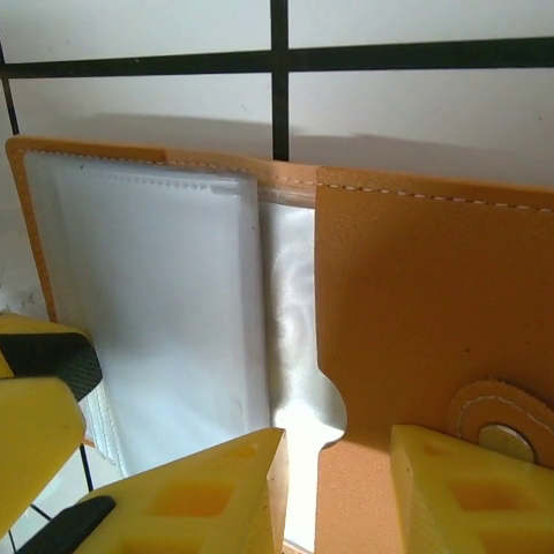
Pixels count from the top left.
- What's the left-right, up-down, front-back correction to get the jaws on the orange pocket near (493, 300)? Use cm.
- right by 2.3 cm, up by 3.9 cm, back by 0.7 cm
